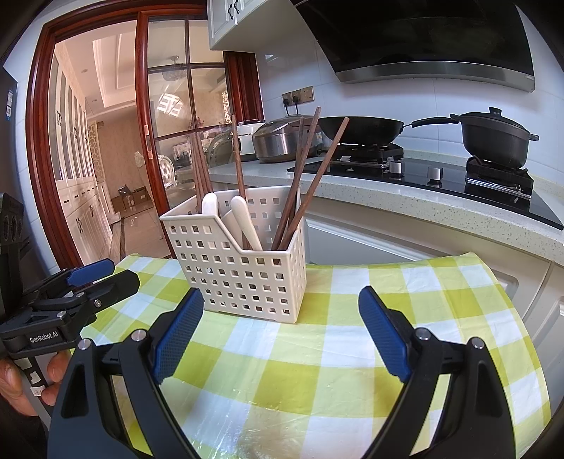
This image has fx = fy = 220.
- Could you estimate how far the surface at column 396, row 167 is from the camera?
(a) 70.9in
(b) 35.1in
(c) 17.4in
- (c) 17.4in
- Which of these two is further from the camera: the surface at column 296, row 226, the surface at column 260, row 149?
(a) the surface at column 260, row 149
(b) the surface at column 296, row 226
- (a) the surface at column 260, row 149
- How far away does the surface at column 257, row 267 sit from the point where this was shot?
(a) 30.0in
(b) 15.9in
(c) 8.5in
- (c) 8.5in
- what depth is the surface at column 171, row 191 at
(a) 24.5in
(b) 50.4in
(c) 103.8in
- (b) 50.4in
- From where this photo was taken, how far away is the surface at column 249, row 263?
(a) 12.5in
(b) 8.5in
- (b) 8.5in
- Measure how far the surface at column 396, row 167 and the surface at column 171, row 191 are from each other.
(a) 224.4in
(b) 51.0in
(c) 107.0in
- (b) 51.0in
